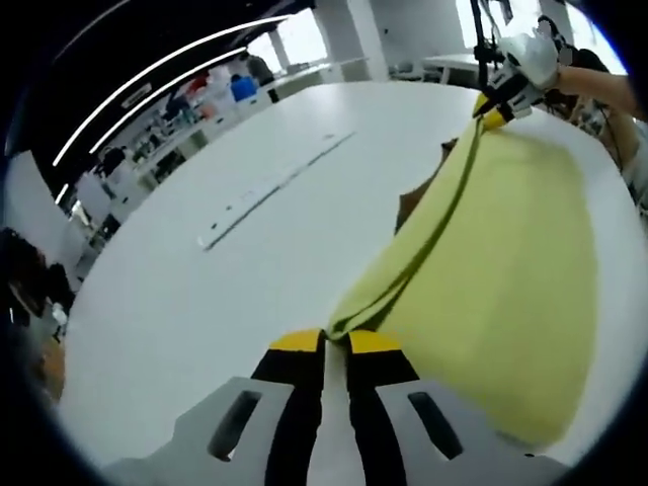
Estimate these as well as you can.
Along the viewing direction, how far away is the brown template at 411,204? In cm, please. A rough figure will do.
That's 18 cm.
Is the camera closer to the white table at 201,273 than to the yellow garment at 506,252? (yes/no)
no
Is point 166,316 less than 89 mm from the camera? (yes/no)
no
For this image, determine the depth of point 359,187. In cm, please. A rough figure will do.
Point 359,187 sits about 22 cm away.
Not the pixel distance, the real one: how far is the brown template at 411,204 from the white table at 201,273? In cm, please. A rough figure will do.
23 cm or so.
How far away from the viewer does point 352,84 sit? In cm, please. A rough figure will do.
About 63 cm from the camera.
